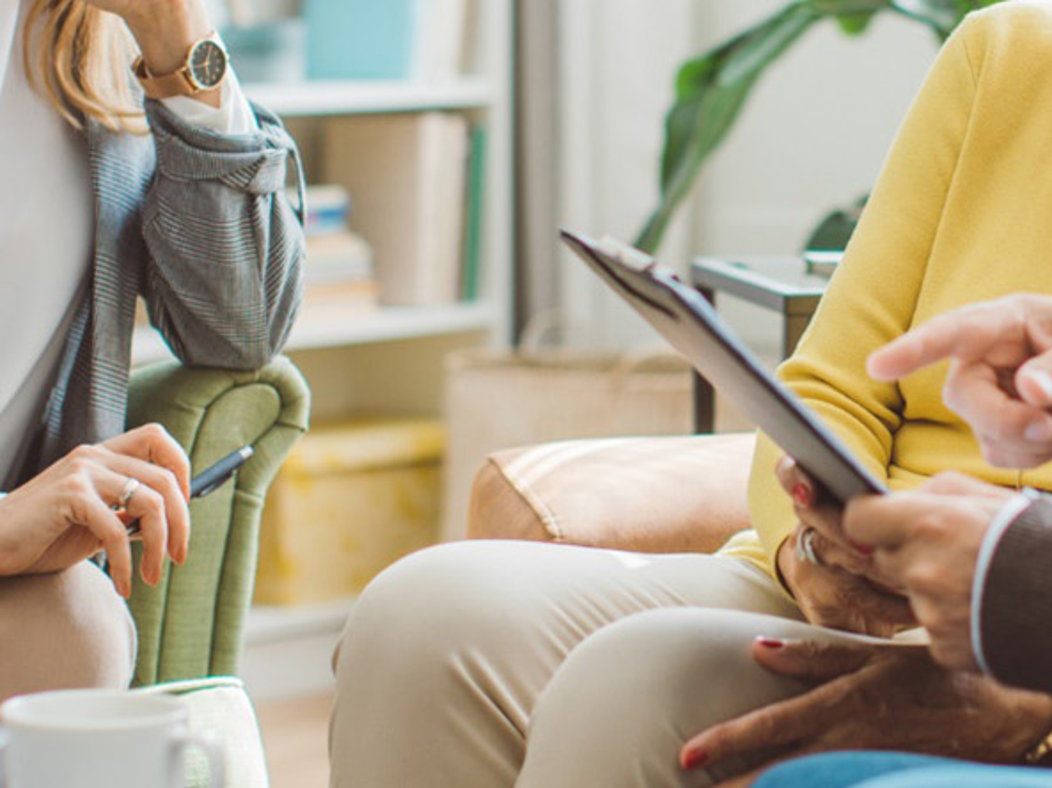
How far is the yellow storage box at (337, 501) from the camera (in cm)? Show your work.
Endpoints: (263, 511), (441, 511)
True size ≈ 26.3 cm
Apparent size = 441 − 263 = 178 px
Focal length ≈ 2460 px
Distance from the camera = focal length × true size ÷ apparent size = 2460 × 26.3 ÷ 178 = 363.5 cm
